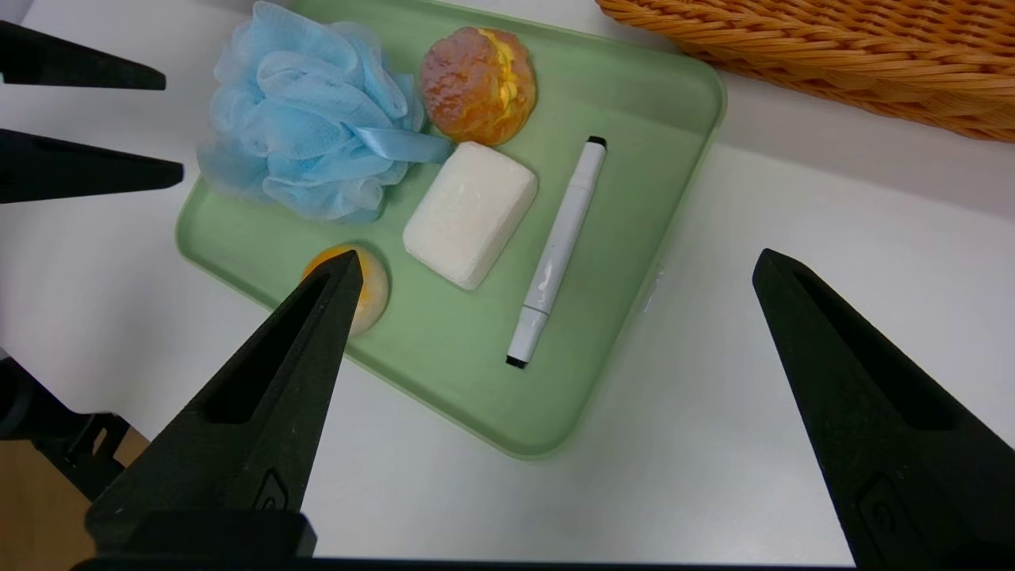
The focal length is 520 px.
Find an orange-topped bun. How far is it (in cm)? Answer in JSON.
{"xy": [477, 68], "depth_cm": 31.8}
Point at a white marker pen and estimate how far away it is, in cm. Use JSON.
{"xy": [544, 288], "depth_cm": 31.3}
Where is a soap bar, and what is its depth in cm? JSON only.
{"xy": [473, 207], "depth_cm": 32.7}
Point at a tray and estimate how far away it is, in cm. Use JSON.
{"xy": [636, 96], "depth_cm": 33.7}
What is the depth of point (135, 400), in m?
0.42
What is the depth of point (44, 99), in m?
0.56
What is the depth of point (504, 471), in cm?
31.2
